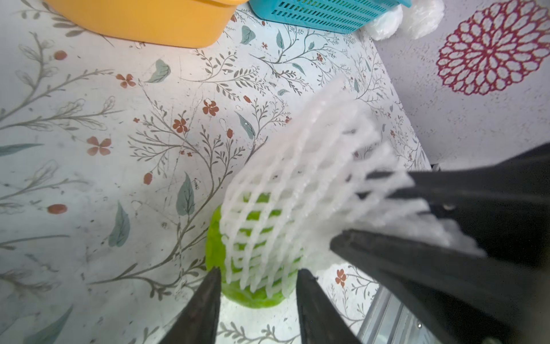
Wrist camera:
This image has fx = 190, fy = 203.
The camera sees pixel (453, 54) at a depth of 45.0 cm.
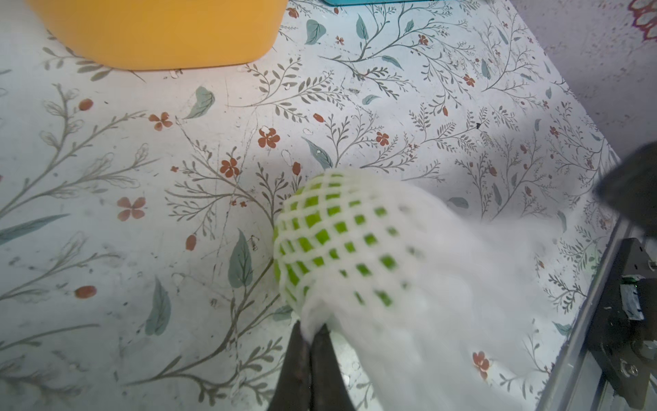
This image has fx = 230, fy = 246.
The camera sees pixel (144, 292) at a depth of 11.7 cm.
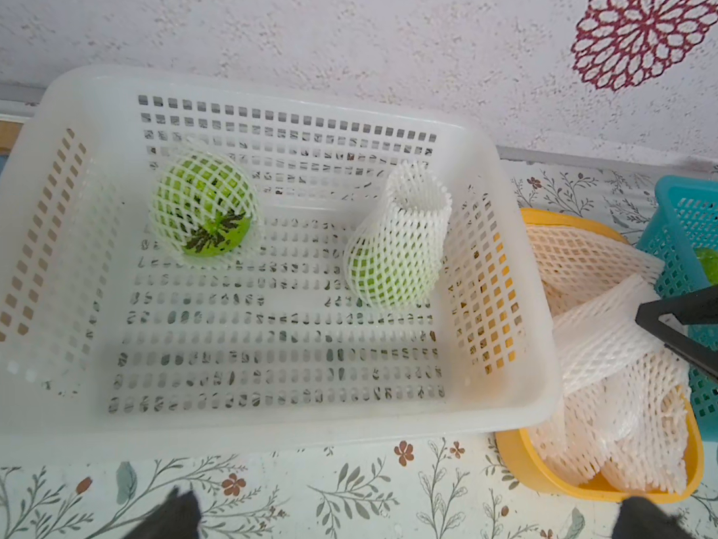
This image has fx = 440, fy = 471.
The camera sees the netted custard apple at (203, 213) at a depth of 35.0 cm.
